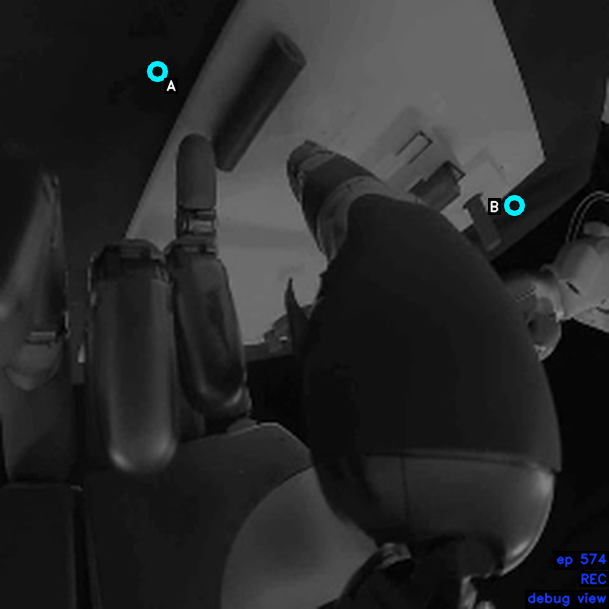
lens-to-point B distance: 37.4 cm
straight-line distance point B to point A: 41.8 cm
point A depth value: 9.5 cm
